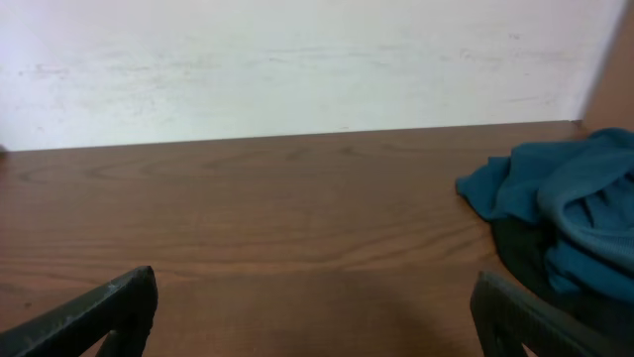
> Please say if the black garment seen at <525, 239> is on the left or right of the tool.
right
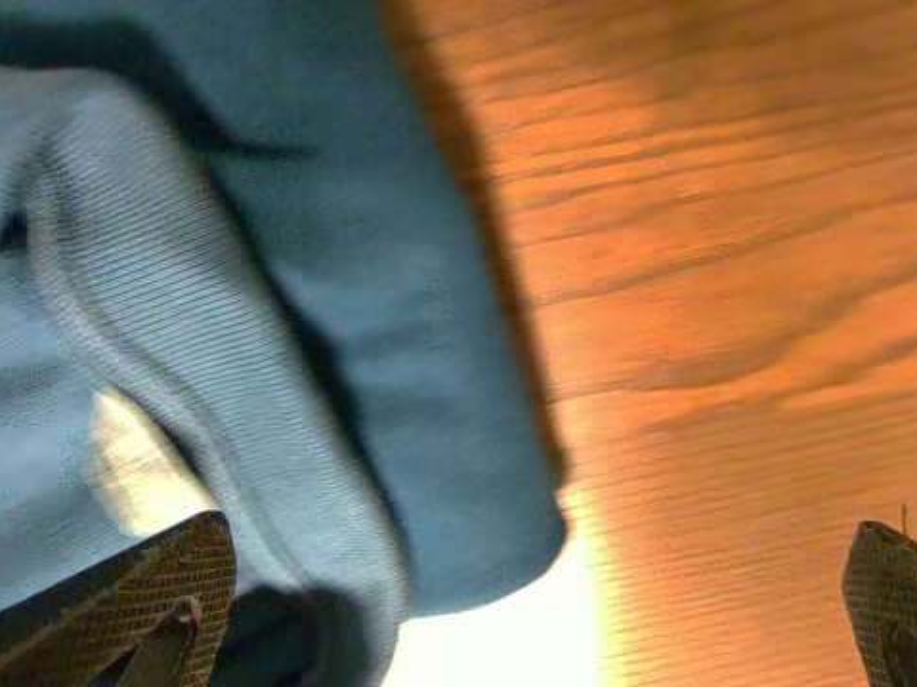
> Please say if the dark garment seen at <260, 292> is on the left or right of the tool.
left
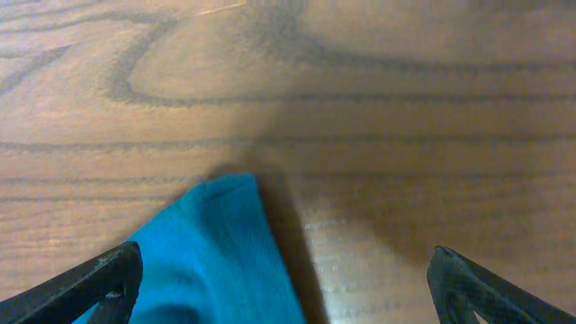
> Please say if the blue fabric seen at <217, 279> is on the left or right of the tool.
left
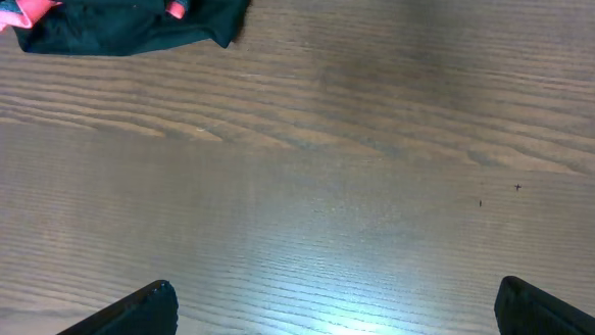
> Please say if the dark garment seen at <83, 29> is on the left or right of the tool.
left
